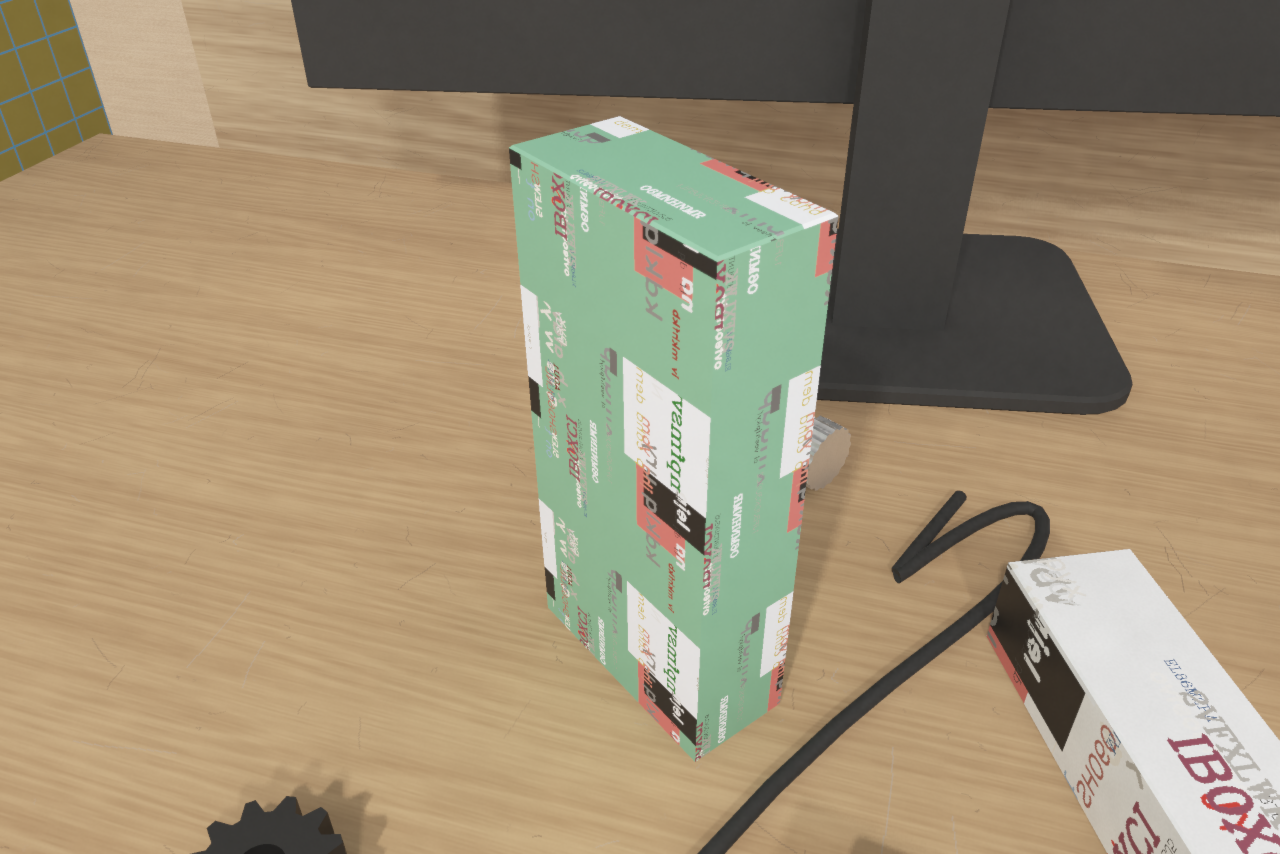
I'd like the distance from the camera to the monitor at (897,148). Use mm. The depth is 450 millimetres.
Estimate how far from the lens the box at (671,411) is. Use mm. The box at (671,411) sits about 246 millimetres away.
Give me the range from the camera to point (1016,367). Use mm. Depth: 474 millimetres.
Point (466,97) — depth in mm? About 815 millimetres from the camera.
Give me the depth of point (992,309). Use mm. The camera is 518 millimetres from point (992,309).
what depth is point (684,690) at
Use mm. 299 millimetres or so.
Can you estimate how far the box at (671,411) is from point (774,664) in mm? About 109 millimetres.
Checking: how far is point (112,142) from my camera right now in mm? It's about 743 millimetres away.
